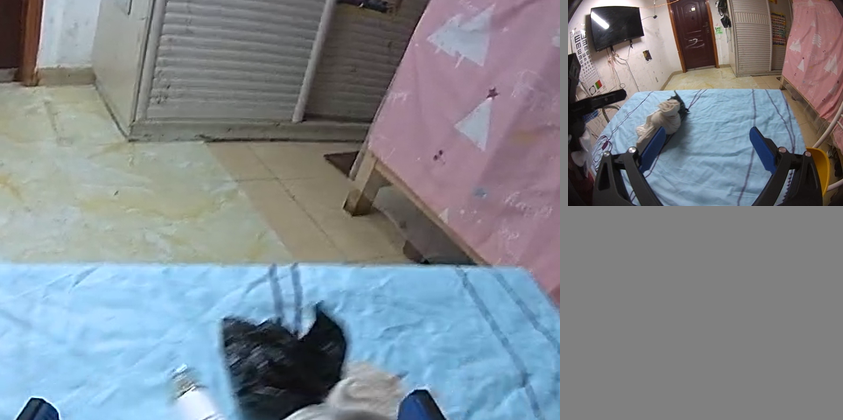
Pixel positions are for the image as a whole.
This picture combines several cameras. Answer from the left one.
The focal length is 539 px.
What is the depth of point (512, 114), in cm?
135.1
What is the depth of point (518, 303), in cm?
39.3
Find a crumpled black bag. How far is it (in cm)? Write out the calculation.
Position in the image: (284, 371)
Edges: (228, 375), (345, 360)
Size in pixels = sqrt((345 - 228)^2 + (375 - 360)^2) = 118 px
Physical size ≈ 5.5 cm
Depth = focal length * physical size / size in pixels = 539 * 5.5 / 118 = 25.1 cm
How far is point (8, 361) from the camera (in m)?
0.252
